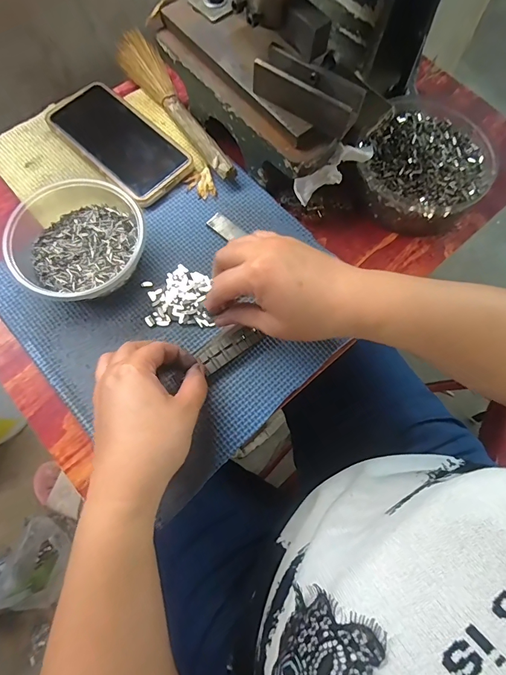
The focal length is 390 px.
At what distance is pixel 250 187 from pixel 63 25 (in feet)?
1.18

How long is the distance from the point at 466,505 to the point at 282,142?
1.002 ft

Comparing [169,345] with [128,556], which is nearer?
[128,556]

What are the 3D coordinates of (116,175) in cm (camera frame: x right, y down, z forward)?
(-13.7, -16.3, 39.0)

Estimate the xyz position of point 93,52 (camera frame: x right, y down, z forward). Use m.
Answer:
(-0.221, -0.396, 0.538)

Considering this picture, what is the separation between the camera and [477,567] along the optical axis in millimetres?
184

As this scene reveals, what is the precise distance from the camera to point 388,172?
38.5cm

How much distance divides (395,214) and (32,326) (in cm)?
35.6

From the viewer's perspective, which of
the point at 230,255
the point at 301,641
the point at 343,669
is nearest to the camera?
the point at 343,669

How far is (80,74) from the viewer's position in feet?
1.81

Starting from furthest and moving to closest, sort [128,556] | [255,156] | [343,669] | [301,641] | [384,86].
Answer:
[384,86] → [255,156] → [128,556] → [301,641] → [343,669]

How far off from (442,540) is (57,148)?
1.584 feet

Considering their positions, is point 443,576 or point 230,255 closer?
point 443,576

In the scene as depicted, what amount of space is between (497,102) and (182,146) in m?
1.78

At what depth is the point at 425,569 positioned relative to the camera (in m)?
0.20

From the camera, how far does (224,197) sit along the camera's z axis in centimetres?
39.8

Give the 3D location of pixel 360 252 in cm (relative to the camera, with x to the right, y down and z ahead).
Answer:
(11.0, -8.6, 39.4)

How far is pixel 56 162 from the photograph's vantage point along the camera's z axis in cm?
40.7

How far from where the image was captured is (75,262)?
345mm

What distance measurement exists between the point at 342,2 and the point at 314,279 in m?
0.29

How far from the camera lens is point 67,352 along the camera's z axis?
0.34m

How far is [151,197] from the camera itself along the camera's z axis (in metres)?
0.39
